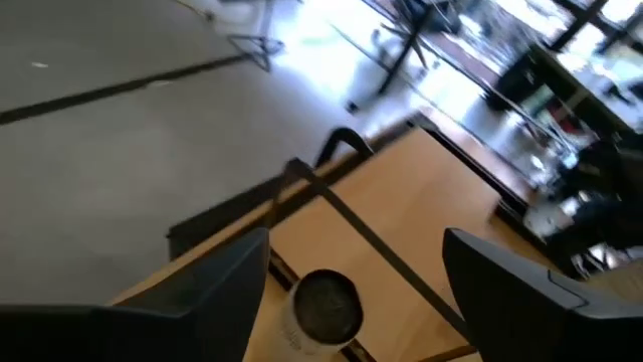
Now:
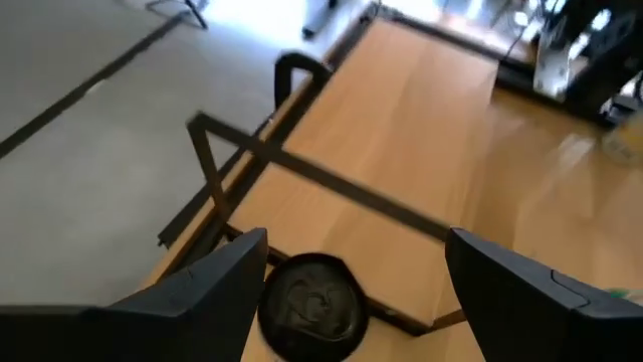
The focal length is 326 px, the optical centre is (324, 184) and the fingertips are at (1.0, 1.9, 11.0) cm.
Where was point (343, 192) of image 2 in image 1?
[365, 237]
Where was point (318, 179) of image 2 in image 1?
[351, 221]
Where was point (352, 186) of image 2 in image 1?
[374, 235]
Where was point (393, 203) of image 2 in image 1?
[398, 258]
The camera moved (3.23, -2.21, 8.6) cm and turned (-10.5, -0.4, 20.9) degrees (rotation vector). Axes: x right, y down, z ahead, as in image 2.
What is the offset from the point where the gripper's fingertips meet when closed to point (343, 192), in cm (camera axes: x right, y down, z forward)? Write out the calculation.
Match in image 1: (365, 237)
Lens distortion: small
Without the rotation = (365, 237) rotated by (10.5, 0.4, -20.9) degrees = (372, 160)
Shift in y = 160 − 192 = -32 px
Pixels from centre = 160 − 184 = -24 px
Depth = (focal length × move down − pixels from centre × move ahead) ÷ shift = (326 × (-2.21) − (-24) × 8.6) ÷ (-32) = (-720.46 − (-206.4)) ÷ (-32) = -514.06 ÷ (-32) = 16.1 cm
Right of the camera = (x − centre x) × depth ÷ focal length = (343 − 324) × 16.1 ÷ 326 = 0.9 cm
Down from the camera = (y − centre y) × depth ÷ focal length = (192 − 184) × 16.1 ÷ 326 = 0.4 cm
From the fingertips = (right, down, depth) − fingertips = (0.9, 0.4, 16.1) − (1.0, 1.9, 11.0) = (-0.1, -1.5, 5.1) cm
Between the fingers? no
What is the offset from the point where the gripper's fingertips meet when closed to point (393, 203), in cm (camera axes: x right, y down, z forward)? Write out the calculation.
Match in image 1: (398, 258)
Lens distortion: small
Without the rotation = (398, 258) rotated by (10.5, 0.4, -20.9) degrees = (410, 167)
Shift in y = 167 − 203 = -36 px
Pixels from centre = 167 − 184 = -17 px
Depth = (focal length × move down − pixels from centre × move ahead) ÷ shift = (326 × (-2.21) − (-17) × 8.6) ÷ (-36) = (-720.46 − (-146.2)) ÷ (-36) = -574.26 ÷ (-36) = 16.0 cm
Right of the camera = (x − centre x) × depth ÷ focal length = (393 − 324) × 16.0 ÷ 326 = 3.4 cm
Down from the camera = (y − centre y) × depth ÷ focal length = (203 − 184) × 16.0 ÷ 326 = 0.9 cm
From the fingertips = (right, down, depth) − fingertips = (3.4, 0.9, 16.0) − (1.0, 1.9, 11.0) = (2.4, -1.0, 5.0) cm
Between the fingers? no
